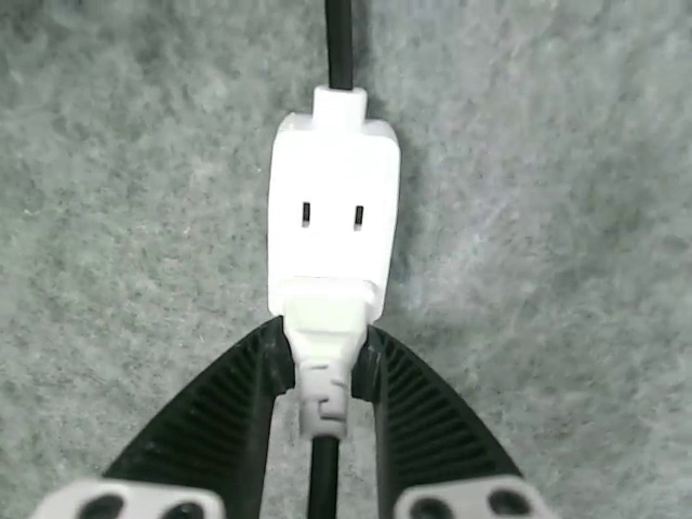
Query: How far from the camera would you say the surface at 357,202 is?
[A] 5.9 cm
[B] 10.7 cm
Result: [B]
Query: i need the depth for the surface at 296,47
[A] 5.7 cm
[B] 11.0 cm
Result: [B]
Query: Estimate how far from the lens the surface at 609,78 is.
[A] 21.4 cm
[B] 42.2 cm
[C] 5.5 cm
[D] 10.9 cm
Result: [D]
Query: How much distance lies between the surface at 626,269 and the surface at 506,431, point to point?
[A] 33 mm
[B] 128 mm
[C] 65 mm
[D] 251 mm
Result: [C]
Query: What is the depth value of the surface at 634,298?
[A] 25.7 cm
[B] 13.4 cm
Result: [B]
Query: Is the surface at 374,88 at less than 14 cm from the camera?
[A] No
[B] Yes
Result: [B]
